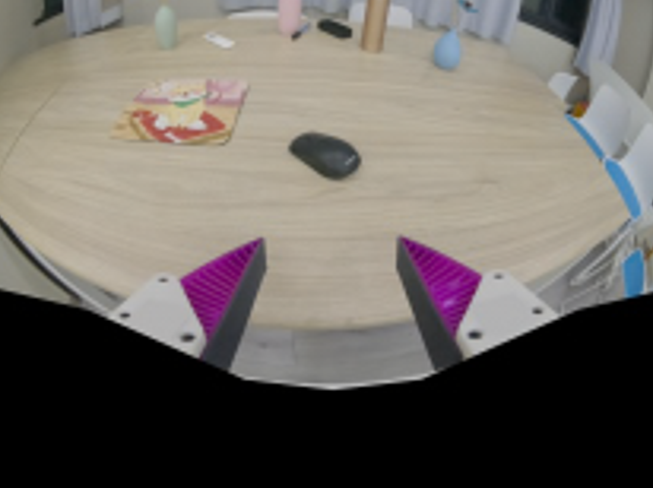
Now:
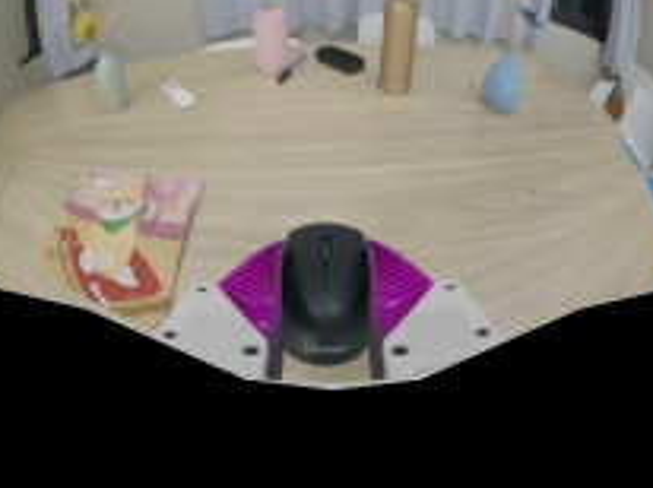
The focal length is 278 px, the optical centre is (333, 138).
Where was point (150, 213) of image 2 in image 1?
[213, 96]
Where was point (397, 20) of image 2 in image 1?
[375, 5]
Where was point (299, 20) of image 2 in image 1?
[302, 2]
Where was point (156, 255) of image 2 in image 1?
[221, 112]
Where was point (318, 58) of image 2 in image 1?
[319, 27]
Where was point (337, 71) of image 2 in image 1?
[333, 36]
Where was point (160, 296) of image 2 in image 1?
[225, 129]
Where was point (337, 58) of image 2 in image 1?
[333, 28]
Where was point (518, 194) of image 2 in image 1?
[445, 108]
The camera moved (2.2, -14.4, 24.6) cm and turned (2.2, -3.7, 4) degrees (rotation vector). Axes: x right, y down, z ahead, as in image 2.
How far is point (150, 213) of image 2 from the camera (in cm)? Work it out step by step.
Same point in image 1: (213, 96)
Lens distortion: too large to triangulate
Depth by eye ≈ 28.3 cm
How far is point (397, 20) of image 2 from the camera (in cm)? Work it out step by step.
Same point in image 1: (375, 5)
Lens distortion: too large to triangulate
Depth by eye ≈ 44.1 cm
